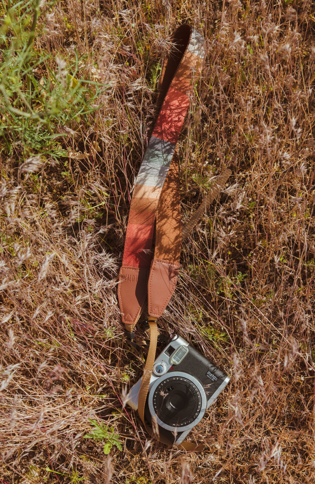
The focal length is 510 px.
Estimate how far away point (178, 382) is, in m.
0.671
